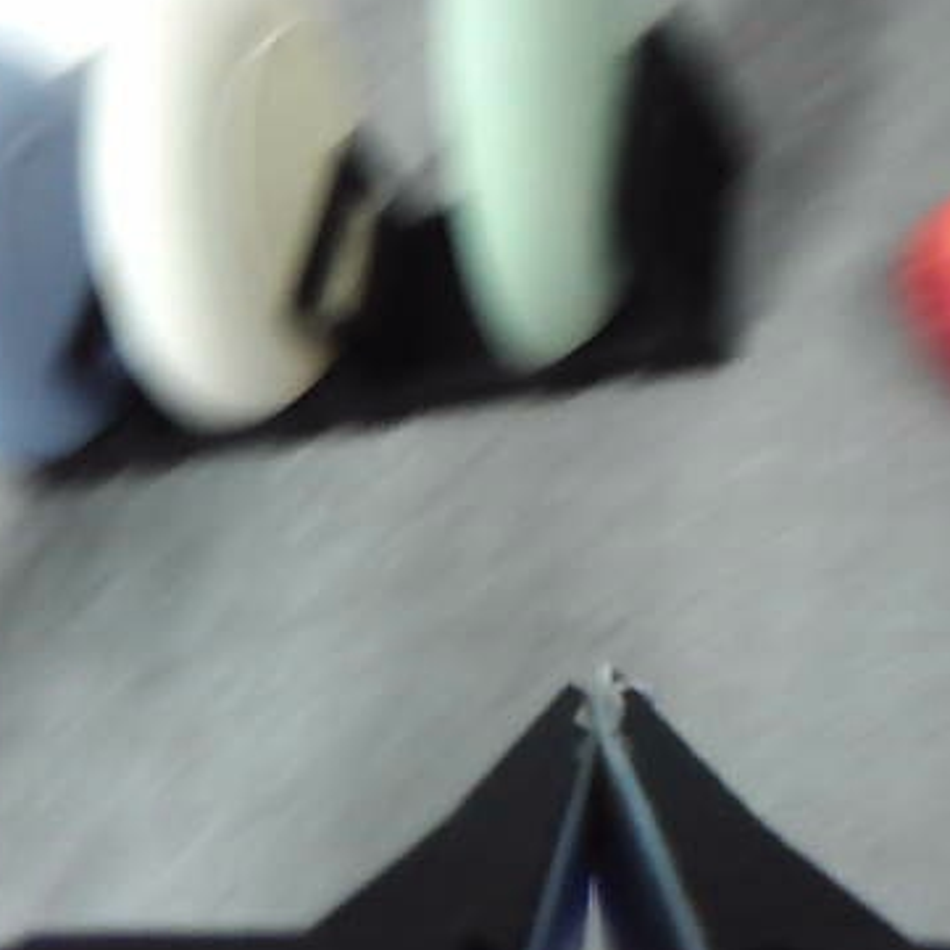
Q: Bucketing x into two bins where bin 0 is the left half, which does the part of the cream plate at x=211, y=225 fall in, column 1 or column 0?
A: Column 0.
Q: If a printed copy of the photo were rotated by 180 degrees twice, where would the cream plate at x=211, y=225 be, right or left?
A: Left.
